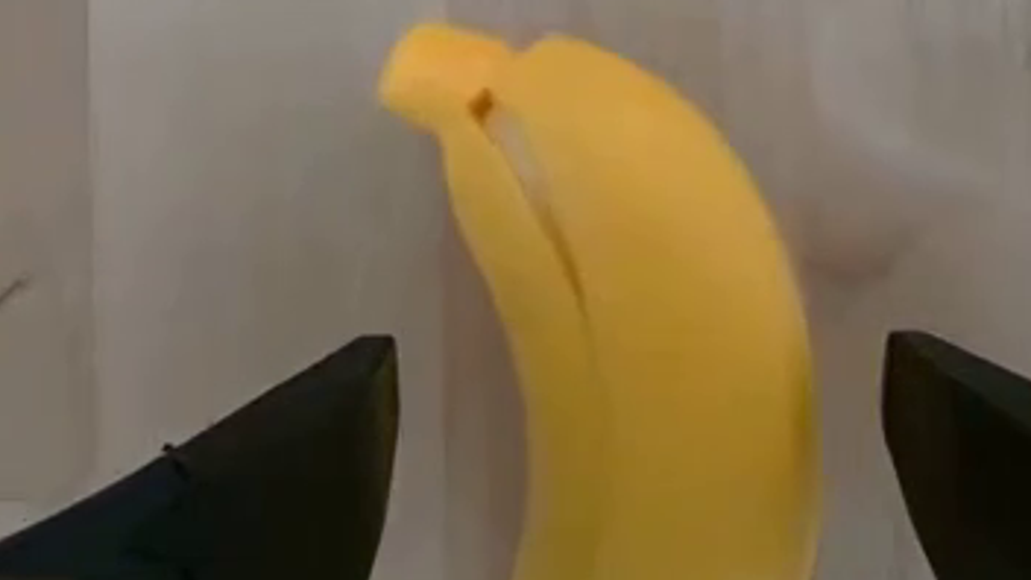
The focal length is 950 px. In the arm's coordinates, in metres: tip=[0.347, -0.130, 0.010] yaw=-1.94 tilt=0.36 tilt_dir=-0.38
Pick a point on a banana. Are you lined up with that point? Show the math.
Banana: pixel (616, 229)
Going straight down, the gripper lands at: (639, 374)
Gap right in the image ≈ -0.004 m
Gap up in the image ≈ 0.017 m
Image right, in the arm's axes = (cos(yaw), sin(yaw)) = (cos(-1.94), sin(-1.94)) = (-0.361, -0.933)
Image up, in the arm's axes = (-sin(yaw), cos(yaw)) = (0.933, -0.361)
Move = gap right × image right + gap up × image up = -0.004 × (-0.361, -0.933) + 0.017 × (0.933, -0.361) = (0.017, -0.002) m
Goal = tip + move = (0.347, -0.130) + (0.017, -0.002) = (0.364, -0.132) m
Length of the move = √(0.017² + (-0.002)²) = 0.017 m
Lined up (within 0.02 m)? 0.017 < 0.02, so yes
